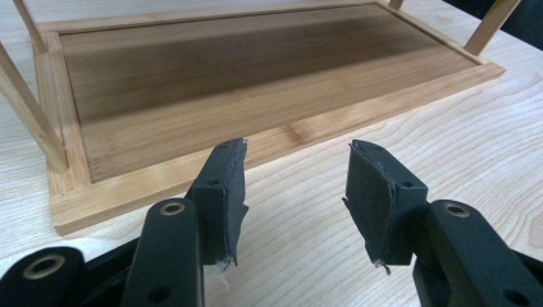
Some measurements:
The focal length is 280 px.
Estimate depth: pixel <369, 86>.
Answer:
It's about 27.6 cm away.
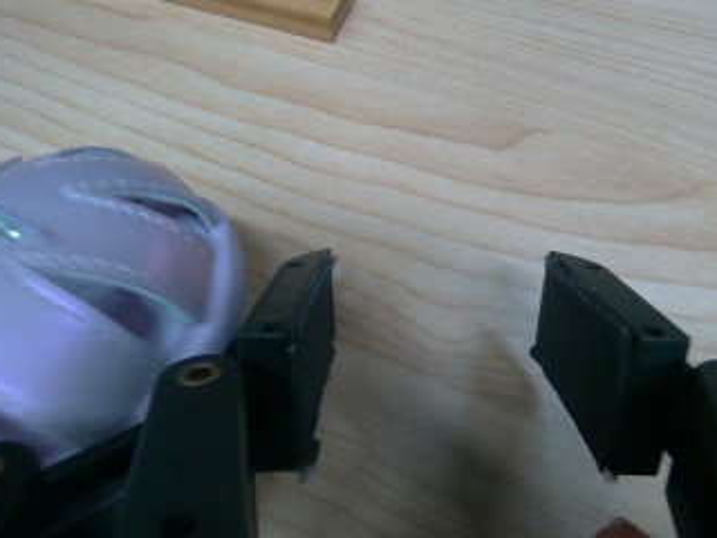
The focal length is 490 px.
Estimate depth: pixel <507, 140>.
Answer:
It's about 14.4 cm away.
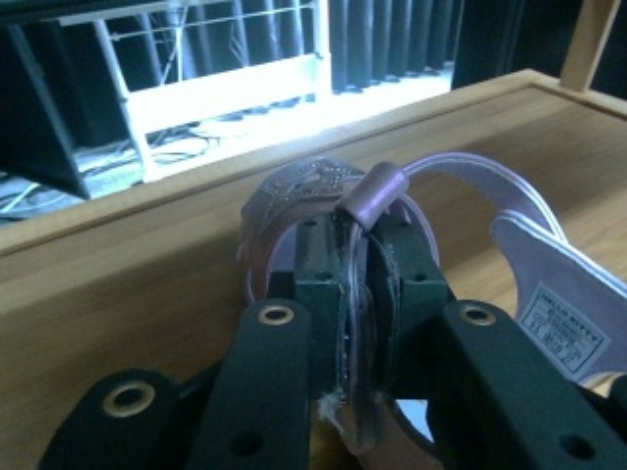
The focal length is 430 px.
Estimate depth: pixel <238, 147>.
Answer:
It's about 193.7 cm away.
